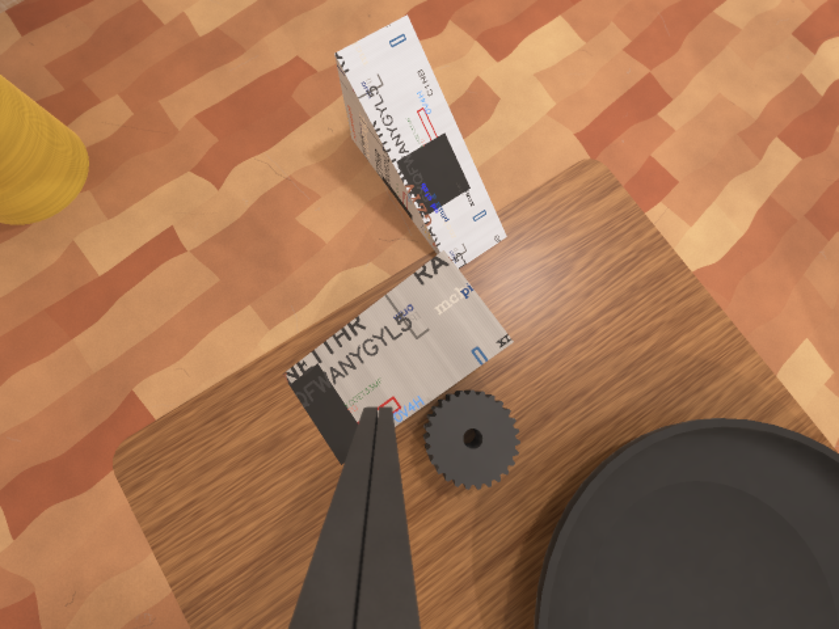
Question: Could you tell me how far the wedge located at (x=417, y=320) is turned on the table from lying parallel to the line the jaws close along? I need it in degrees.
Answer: ~34°.

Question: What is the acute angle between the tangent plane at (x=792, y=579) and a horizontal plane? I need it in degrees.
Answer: ~0°.

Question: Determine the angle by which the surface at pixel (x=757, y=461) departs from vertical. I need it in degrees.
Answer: ~65°.

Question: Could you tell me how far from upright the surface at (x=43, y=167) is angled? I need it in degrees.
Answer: ~0°.

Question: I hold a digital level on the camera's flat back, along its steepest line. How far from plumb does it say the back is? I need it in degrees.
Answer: ~78°.

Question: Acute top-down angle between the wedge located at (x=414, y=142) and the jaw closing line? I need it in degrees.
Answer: ~56°.

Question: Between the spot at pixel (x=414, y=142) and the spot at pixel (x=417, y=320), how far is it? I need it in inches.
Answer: ~4 inches.

